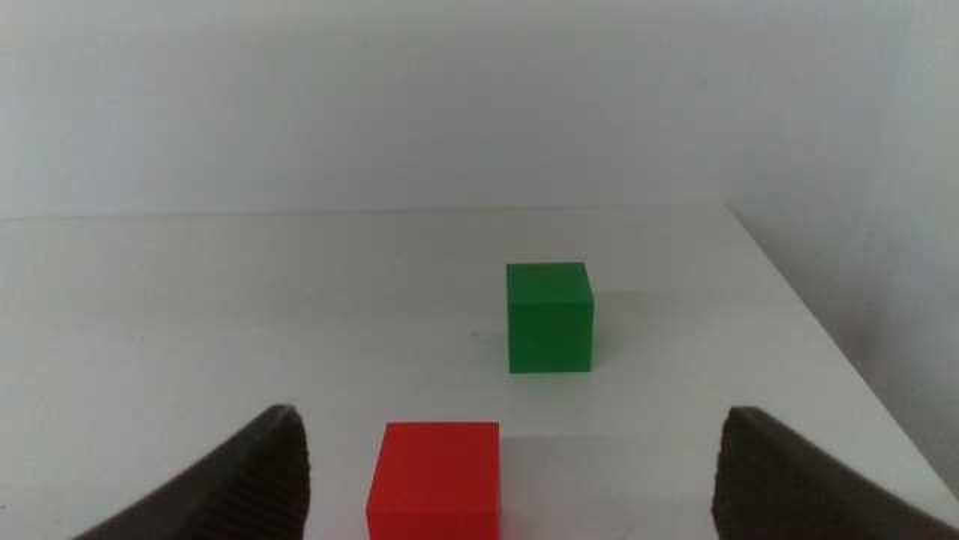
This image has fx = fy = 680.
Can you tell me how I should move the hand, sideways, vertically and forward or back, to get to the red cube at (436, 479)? Left 0.022 meters / down 0.097 meters / forward 0.123 meters
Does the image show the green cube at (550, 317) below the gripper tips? No
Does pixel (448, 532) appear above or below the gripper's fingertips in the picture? Below
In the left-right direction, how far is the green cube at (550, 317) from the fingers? Right 0.036 meters
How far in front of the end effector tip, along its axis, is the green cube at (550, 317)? 0.263 meters
